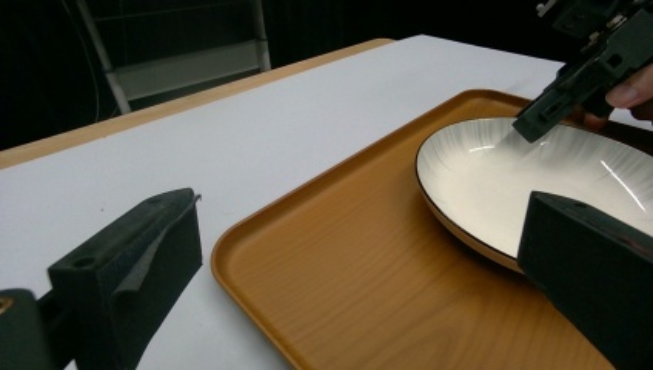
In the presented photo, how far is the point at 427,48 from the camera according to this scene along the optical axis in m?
0.610

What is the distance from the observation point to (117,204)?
276 mm

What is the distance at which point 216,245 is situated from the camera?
0.720ft

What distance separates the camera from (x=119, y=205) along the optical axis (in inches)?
10.81

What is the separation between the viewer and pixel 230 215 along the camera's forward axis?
0.860ft

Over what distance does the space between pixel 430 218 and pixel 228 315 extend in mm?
155

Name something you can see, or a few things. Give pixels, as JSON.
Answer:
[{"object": "plate", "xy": [539, 185]}]

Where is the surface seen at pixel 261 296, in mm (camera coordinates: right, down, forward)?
(-39, 67, 200)

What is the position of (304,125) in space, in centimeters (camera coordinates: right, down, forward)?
(-2.5, -6.7, 37.6)

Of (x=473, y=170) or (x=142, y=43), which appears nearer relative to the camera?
(x=473, y=170)

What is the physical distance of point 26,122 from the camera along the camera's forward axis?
1.350m

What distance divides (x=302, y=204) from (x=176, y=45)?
1.629m

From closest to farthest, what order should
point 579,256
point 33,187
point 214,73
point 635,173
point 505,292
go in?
point 579,256 < point 505,292 < point 635,173 < point 33,187 < point 214,73

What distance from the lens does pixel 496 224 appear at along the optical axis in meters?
0.245

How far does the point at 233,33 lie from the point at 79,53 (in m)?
0.673

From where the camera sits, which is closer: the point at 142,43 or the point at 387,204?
the point at 387,204

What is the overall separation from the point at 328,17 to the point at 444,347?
5.453ft

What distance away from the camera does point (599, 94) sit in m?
0.277
